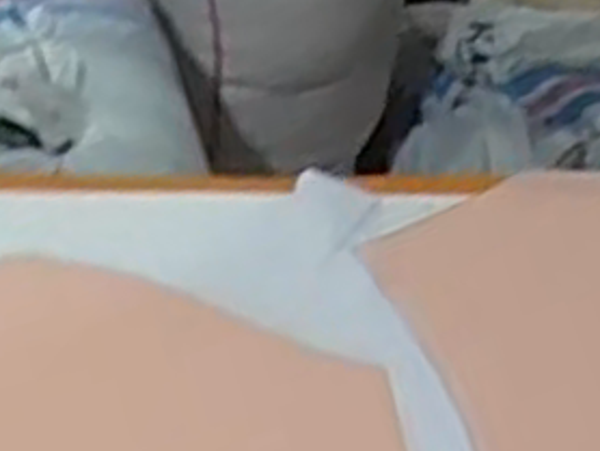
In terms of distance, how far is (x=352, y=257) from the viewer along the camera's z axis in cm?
86.8

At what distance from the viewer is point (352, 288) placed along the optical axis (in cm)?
85.5

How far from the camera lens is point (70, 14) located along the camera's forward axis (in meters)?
1.26

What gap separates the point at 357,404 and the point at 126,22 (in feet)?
1.88

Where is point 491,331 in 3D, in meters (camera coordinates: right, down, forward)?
(0.109, 0.060, 0.847)

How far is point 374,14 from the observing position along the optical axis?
150.3 cm

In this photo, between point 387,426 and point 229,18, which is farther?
point 229,18

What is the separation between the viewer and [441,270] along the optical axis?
2.826ft

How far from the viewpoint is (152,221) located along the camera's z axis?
893 mm

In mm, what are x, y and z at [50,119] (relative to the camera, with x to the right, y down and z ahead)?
(-197, -83, 1139)

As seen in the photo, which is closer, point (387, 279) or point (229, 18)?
point (387, 279)

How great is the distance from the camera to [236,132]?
58.52 inches

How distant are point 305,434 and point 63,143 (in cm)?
46.6

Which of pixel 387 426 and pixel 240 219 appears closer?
pixel 387 426

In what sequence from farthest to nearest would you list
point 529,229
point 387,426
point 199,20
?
1. point 199,20
2. point 529,229
3. point 387,426

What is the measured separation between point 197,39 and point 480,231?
0.60 m

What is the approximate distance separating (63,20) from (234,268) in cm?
46.7

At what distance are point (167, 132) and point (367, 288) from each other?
0.44 meters

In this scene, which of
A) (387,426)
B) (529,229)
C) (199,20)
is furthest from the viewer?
(199,20)

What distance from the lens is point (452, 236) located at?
0.88 meters

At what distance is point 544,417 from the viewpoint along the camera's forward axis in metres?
0.82

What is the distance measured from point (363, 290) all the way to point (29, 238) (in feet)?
0.67

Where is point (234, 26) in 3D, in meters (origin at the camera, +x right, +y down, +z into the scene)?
(-0.064, -0.195, 1.417)
